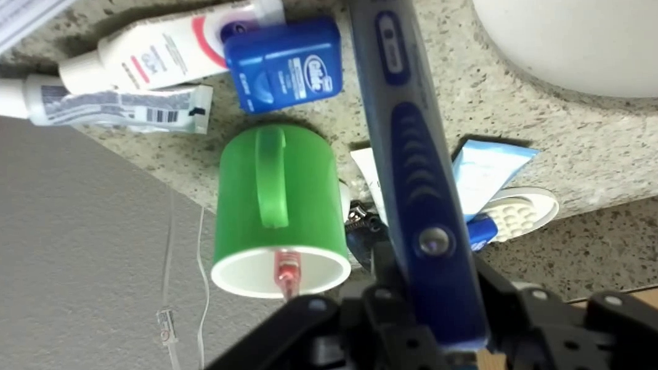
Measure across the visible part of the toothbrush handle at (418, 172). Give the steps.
Real span: about 2.3 cm
Edges: (380, 181), (450, 165)
Span in the image = sqrt((450 - 380)^2 + (181 - 165)^2) = 72 px
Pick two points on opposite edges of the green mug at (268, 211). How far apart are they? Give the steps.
Real span: about 6.7 cm
Edges: (217, 211), (342, 211)
Span in the image = 342 - 217 = 125 px
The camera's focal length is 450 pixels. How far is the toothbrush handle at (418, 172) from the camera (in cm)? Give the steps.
Depth = focal length * real span / span in the image = 450 * 2.3 / 72 = 14.4 cm
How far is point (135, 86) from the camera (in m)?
0.203
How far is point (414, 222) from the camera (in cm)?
13.8
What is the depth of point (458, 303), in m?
0.129
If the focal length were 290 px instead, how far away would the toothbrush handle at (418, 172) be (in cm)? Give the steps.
Depth = focal length * real span / span in the image = 290 * 2.3 / 72 = 9.3 cm
